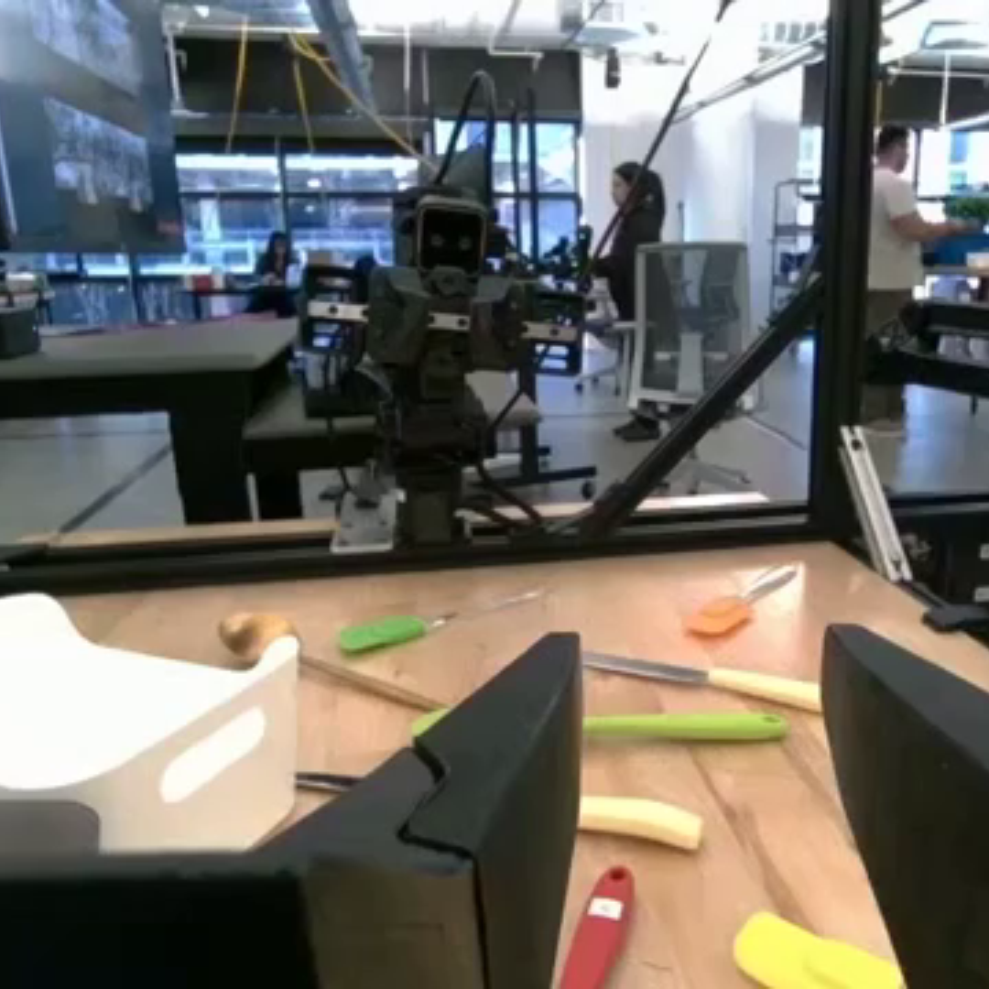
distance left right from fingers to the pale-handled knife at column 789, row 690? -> right by 3.6 in
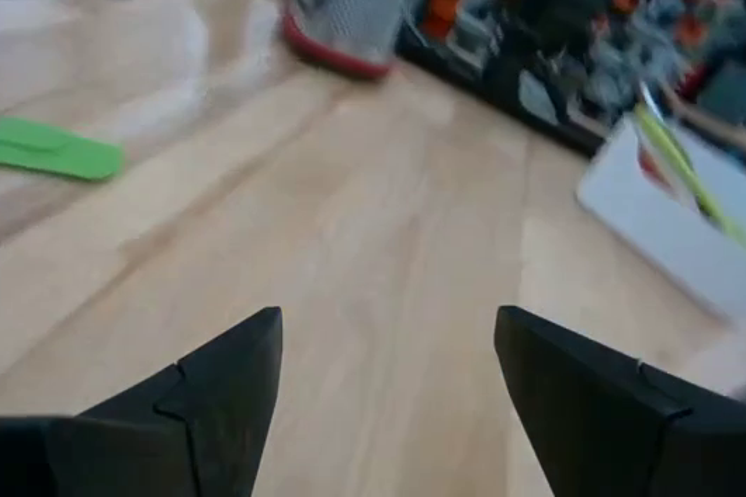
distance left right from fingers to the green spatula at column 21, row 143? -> left by 6.7 in
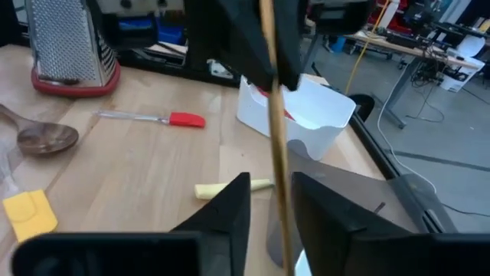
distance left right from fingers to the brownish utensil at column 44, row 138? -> left by 10.2 in
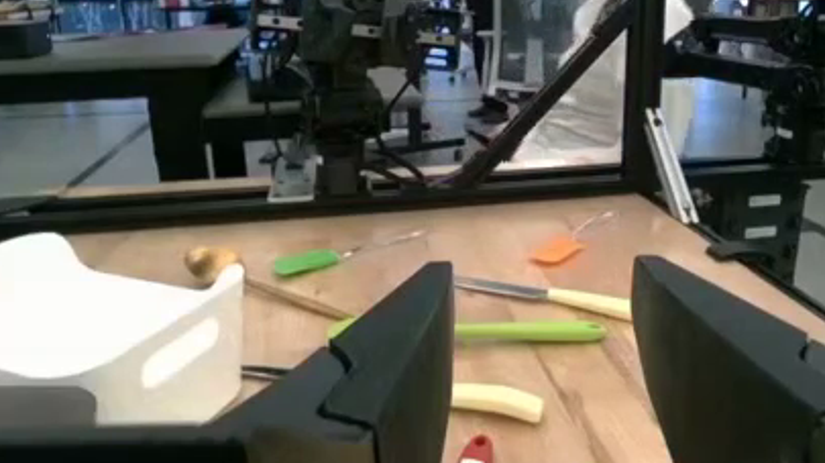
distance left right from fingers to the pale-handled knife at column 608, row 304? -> right by 3.6 in
